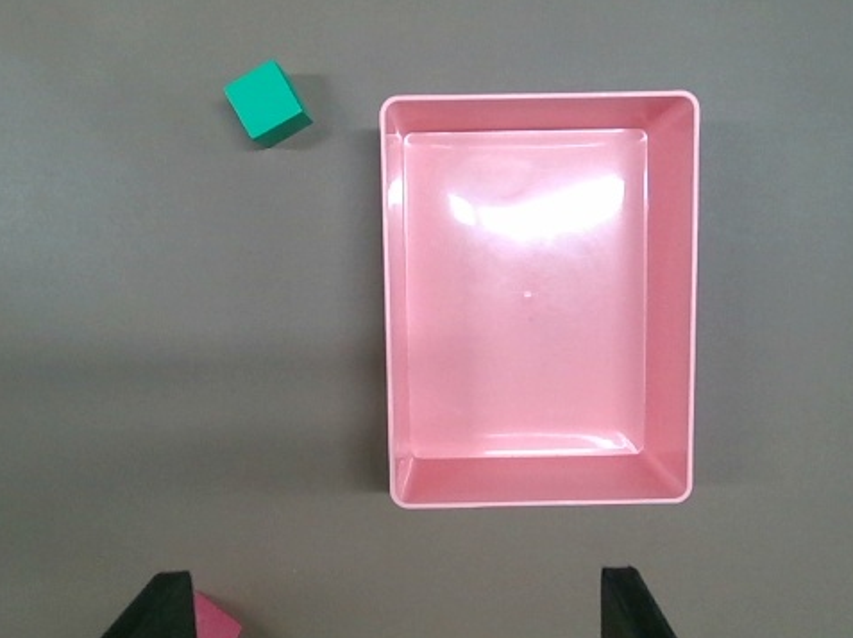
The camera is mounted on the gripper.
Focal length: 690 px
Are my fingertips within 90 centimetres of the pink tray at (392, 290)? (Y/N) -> Y
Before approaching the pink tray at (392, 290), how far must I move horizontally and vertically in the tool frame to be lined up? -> left: 2.9 centimetres and up: 4.2 centimetres
